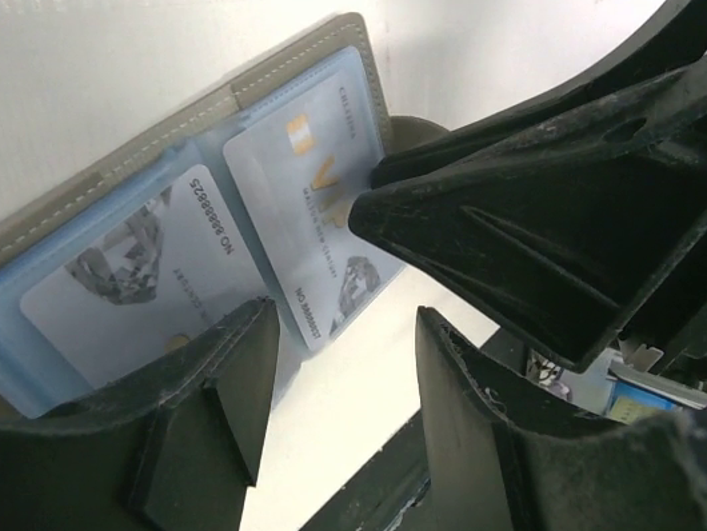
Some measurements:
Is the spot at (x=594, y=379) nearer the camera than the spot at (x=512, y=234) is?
nope
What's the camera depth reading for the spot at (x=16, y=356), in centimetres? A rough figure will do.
11 centimeters
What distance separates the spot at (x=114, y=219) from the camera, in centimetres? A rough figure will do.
12 centimeters
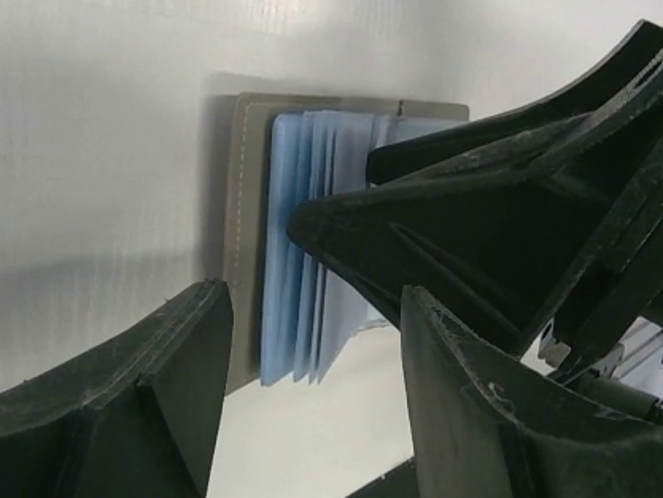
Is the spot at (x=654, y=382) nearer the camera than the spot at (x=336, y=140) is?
nope
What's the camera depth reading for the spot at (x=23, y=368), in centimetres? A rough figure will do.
18 centimeters
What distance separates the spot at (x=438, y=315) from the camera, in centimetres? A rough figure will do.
12 centimeters
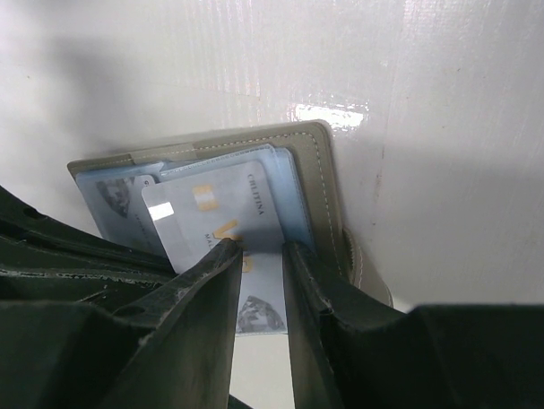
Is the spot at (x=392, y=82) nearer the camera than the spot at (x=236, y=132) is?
yep
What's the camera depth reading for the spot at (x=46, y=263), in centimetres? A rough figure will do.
14 centimeters
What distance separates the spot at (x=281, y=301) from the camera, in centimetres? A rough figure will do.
17 centimeters
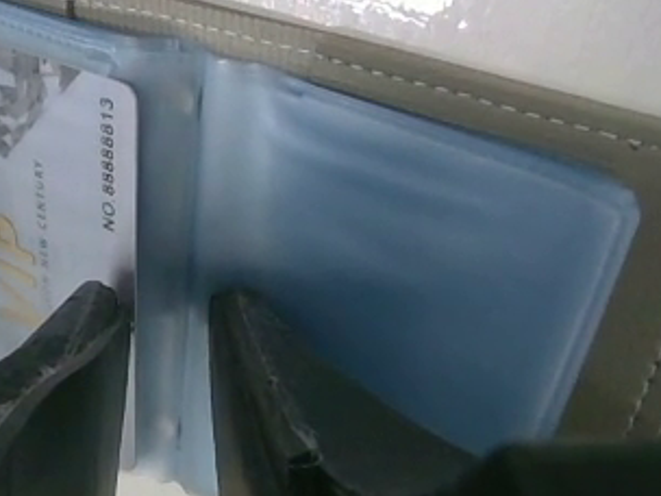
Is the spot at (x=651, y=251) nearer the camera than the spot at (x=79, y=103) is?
yep
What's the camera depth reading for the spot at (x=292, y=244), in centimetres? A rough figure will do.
13 centimeters
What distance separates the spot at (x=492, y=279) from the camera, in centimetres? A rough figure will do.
12 centimeters
